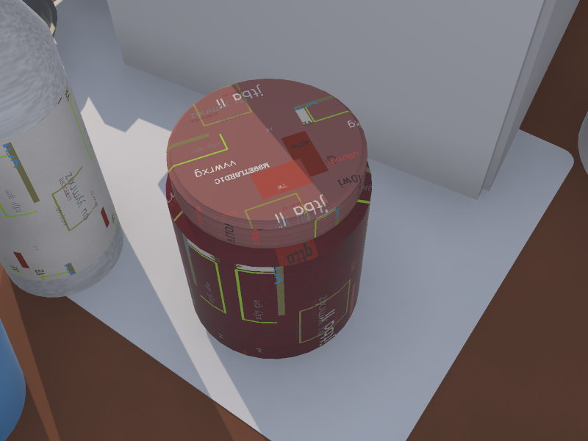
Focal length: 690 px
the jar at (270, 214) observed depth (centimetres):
22.2
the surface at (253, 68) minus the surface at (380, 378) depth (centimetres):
6.6
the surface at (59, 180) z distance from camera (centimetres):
26.5
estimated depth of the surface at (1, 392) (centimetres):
25.9
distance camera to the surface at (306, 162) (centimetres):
23.5
